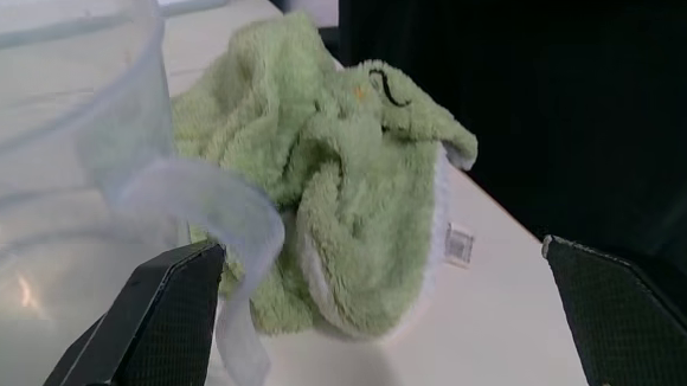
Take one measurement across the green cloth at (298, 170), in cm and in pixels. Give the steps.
Real size ~ 12.7 cm
Edges: (199, 79), (422, 284)
Apparent size = sqrt((422 - 199)**2 + (284 - 79)**2) = 303 px
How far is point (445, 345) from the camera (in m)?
0.169
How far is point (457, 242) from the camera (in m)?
0.205
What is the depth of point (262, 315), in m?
0.155
